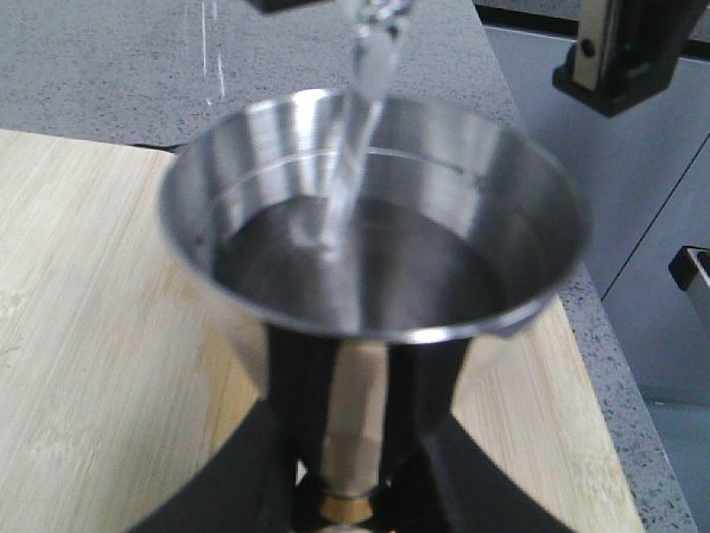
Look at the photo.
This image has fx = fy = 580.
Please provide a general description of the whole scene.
A shiny metal cup is seen close up in front of a pale wooden board on a speckled grey countertop. A clear, whitish stream appears to descend into the cup from a dark object at the top. Smooth grey panels are visible on the right.

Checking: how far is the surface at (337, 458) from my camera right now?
8.7 centimetres.

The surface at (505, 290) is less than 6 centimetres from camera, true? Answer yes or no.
No.

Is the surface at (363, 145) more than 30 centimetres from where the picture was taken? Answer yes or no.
No.

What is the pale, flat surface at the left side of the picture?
It is a light-coloured wooden board.

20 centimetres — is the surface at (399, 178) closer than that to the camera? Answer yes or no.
Yes.

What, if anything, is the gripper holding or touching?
The gripper appears to be holding a shiny metal cup.

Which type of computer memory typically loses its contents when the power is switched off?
Random-access memory (RAM).

